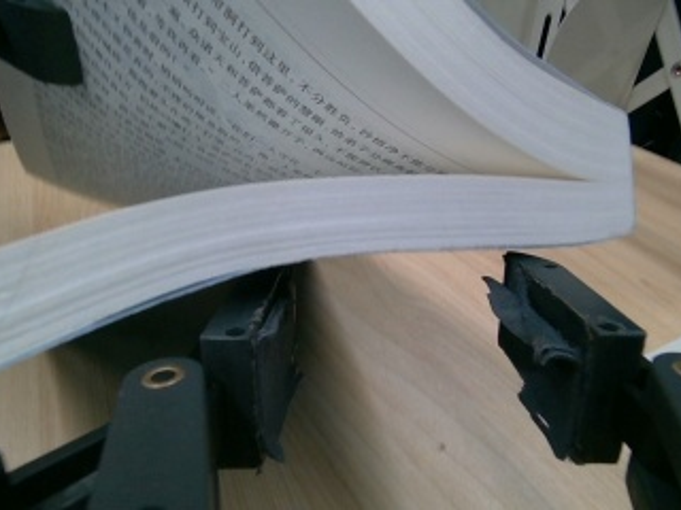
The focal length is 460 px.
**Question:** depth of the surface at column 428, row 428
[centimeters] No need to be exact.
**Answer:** The surface at column 428, row 428 sits about 21 cm away.

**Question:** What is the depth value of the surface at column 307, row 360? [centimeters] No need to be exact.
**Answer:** It's 24 cm away.

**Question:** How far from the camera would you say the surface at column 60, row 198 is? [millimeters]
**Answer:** Approximately 363 mm.

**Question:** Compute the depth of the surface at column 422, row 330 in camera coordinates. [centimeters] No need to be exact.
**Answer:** Depth: 25 cm.

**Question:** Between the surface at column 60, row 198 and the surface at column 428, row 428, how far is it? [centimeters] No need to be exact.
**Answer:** The distance is about 32 cm.

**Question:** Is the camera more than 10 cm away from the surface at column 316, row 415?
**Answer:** Yes.

